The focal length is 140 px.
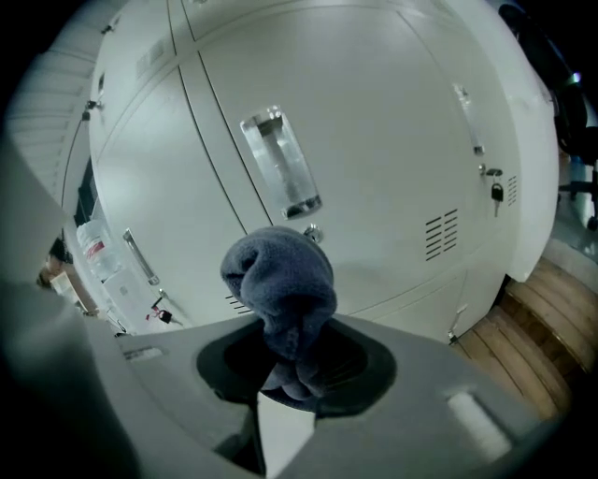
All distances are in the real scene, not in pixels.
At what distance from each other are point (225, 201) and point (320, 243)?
114 millimetres

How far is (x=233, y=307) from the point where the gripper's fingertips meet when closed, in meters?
0.14

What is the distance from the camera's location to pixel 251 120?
0.11 m

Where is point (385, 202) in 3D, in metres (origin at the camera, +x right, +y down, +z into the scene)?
(0.093, -0.041, 0.138)

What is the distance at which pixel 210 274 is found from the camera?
173 millimetres

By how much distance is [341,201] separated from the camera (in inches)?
5.47

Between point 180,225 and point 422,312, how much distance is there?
0.43 m

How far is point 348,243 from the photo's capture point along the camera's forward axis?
15.6 centimetres

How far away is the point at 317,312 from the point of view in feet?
0.25

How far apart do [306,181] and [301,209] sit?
2.8cm

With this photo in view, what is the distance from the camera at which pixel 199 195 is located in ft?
0.45

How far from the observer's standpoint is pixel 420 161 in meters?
0.12

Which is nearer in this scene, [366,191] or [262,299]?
[262,299]

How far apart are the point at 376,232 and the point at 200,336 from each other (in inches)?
6.93

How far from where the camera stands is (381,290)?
7.16 inches

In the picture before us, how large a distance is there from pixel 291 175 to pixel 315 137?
44 millimetres

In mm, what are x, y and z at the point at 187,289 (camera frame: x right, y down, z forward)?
(-182, 80, 186)

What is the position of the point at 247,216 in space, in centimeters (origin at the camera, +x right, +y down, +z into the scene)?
(-5.7, -2.5, 14.5)

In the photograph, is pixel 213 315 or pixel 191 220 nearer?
pixel 191 220

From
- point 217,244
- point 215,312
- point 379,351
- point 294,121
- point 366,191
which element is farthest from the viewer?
point 215,312

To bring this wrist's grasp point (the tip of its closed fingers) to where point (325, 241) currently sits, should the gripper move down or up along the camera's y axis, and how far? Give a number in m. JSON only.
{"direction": "up", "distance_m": 0.051}

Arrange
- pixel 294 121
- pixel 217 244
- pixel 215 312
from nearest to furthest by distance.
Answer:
pixel 294 121, pixel 217 244, pixel 215 312

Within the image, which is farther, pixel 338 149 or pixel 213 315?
pixel 213 315

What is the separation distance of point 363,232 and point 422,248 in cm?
10.0

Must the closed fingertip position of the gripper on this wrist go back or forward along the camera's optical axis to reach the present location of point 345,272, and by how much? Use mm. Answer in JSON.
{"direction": "forward", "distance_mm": 63}

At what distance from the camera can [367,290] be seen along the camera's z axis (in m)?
0.18

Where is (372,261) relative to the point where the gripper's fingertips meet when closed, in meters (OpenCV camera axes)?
(0.097, -0.026, 0.058)
